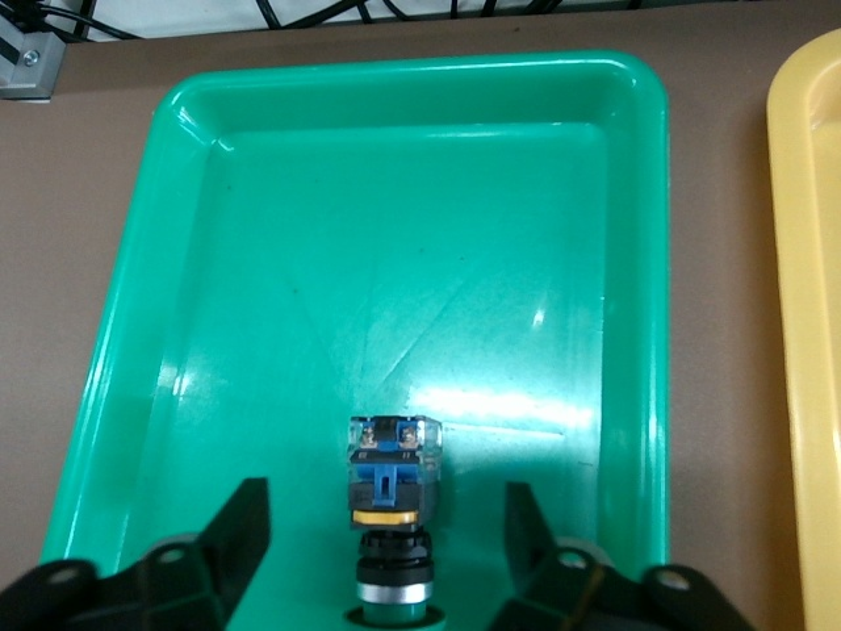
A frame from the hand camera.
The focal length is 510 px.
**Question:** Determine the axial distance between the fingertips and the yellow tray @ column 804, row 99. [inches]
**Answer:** 1.9 inches more.

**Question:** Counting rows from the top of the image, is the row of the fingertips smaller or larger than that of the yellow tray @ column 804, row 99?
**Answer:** The row number is larger for the fingertips.

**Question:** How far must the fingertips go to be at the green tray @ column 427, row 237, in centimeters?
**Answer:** About 12.8 centimeters straight-line.

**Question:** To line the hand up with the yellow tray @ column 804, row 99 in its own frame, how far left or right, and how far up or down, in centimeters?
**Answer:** Move 15.9 centimeters to the right and 14.0 centimeters up.

